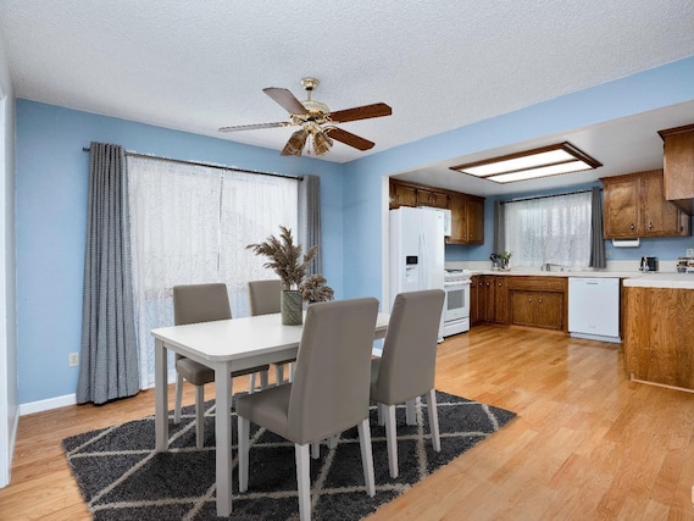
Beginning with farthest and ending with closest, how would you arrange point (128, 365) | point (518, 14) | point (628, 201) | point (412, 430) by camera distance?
point (628, 201) → point (128, 365) → point (412, 430) → point (518, 14)

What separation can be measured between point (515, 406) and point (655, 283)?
168cm

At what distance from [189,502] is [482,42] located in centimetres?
283

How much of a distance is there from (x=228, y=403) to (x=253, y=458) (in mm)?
688

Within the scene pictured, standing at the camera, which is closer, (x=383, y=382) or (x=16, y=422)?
(x=383, y=382)

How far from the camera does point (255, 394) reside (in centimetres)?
198

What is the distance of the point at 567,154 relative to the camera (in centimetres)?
395

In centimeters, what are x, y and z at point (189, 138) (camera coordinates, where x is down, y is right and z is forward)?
(-117, -151, 377)

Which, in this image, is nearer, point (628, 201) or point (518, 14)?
point (518, 14)

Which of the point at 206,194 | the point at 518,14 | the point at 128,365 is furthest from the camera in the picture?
the point at 206,194

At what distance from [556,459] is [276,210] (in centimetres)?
336

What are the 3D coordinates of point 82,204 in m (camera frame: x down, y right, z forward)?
(-0.45, -2.14, 3.18)

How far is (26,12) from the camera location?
6.42 feet

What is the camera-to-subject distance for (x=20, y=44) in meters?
2.24

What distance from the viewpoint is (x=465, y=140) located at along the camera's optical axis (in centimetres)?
363

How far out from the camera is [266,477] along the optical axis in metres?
2.04

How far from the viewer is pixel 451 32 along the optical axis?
6.94 ft

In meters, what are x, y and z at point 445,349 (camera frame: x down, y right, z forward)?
(1.08, 1.20, 4.74)

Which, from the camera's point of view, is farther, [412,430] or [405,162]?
[405,162]

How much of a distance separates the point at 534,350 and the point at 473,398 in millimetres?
1924

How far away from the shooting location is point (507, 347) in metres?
4.82

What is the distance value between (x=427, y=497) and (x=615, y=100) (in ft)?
9.21

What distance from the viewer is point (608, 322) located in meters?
5.02
